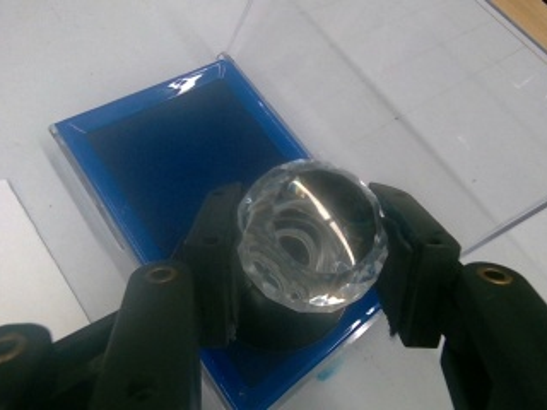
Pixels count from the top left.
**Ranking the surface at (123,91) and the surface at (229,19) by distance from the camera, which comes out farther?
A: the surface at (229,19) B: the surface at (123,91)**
A

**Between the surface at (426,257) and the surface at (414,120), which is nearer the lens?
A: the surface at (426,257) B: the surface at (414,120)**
A

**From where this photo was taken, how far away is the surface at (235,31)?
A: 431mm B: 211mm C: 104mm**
B

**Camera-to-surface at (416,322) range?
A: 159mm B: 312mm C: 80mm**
C

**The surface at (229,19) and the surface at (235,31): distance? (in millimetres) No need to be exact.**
10mm.

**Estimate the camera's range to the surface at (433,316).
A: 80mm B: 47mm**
A

